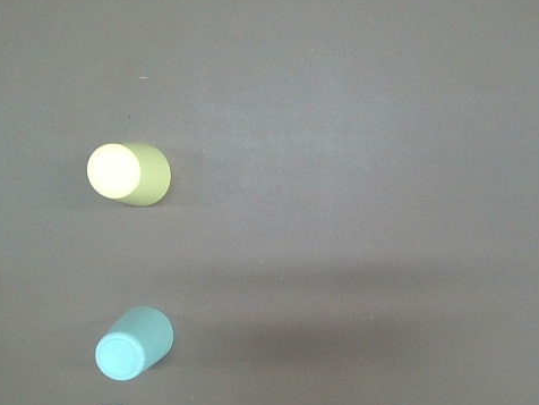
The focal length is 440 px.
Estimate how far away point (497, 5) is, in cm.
50.2
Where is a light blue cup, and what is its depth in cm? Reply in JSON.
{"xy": [139, 339], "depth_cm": 48.5}
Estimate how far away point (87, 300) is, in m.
0.561
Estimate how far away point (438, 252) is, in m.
0.543
